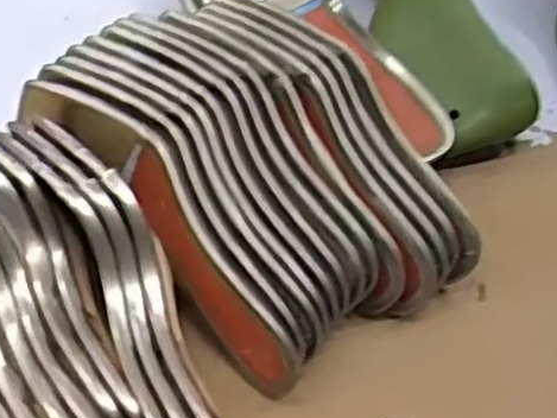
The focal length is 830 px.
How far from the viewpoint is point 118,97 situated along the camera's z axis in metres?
0.47

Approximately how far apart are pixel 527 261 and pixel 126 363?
0.57 meters

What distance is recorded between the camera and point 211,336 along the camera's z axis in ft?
1.49

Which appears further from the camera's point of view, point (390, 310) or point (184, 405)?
point (390, 310)

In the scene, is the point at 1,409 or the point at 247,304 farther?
the point at 247,304

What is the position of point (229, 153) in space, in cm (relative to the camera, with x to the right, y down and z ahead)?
(-2.8, -3.1, 47.0)

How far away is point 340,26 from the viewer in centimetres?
59.0

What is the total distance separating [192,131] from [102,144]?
0.06 meters

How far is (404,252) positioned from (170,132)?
14.6 cm

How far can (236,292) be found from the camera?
16.65 inches

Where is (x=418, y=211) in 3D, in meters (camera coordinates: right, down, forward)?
(0.078, 0.002, 0.479)

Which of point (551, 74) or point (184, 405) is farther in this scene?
point (551, 74)

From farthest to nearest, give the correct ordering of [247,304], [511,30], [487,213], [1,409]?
[487,213]
[511,30]
[247,304]
[1,409]

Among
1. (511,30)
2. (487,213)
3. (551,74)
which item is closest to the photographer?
(551,74)

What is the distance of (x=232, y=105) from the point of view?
0.49m

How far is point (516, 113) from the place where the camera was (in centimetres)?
56.1

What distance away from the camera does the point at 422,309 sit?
48.5 cm

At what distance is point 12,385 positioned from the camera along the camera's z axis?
0.38 m

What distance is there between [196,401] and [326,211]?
0.14 metres

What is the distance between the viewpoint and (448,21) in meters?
0.56

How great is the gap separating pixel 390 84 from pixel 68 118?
21.0 cm

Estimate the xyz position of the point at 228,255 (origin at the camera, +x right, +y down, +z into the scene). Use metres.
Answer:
(-0.026, 0.025, 0.431)

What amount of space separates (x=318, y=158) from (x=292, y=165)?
17mm
